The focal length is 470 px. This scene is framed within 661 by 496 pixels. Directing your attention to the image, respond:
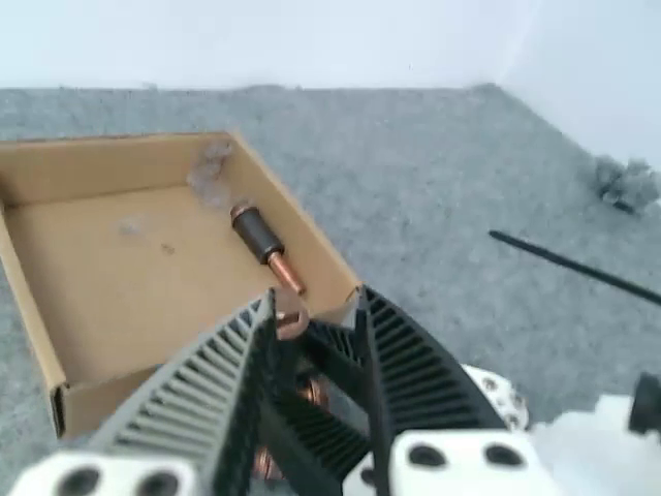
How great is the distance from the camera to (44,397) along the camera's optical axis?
212 mm

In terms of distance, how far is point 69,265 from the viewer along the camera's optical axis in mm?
274

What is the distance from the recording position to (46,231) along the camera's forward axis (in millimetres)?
289

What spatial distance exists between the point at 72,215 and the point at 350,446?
0.254 metres

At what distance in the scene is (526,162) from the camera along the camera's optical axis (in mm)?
603

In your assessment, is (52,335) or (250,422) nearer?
(250,422)

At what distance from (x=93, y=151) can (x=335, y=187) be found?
0.683 feet

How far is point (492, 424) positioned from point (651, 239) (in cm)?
56.1

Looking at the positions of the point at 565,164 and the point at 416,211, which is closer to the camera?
the point at 416,211

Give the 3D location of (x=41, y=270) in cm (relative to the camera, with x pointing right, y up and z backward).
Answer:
(-16.3, -1.1, -26.5)

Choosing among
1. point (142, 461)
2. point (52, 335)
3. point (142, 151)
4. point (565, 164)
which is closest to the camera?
point (142, 461)

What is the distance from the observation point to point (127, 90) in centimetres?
47.4

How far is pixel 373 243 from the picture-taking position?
0.391m

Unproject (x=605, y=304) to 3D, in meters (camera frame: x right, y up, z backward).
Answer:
(0.244, -0.047, -0.413)

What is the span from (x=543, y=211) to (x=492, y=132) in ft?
0.607

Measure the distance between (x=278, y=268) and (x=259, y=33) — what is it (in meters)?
0.321

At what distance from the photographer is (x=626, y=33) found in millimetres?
637

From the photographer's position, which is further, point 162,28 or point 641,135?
point 641,135

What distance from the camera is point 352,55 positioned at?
1.997 ft

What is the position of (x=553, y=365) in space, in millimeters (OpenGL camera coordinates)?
(161, -82, -337)

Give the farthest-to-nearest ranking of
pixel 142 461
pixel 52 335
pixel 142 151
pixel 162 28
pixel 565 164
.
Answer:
1. pixel 565 164
2. pixel 162 28
3. pixel 142 151
4. pixel 52 335
5. pixel 142 461

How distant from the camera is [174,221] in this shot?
0.327m

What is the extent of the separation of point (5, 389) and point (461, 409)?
213mm
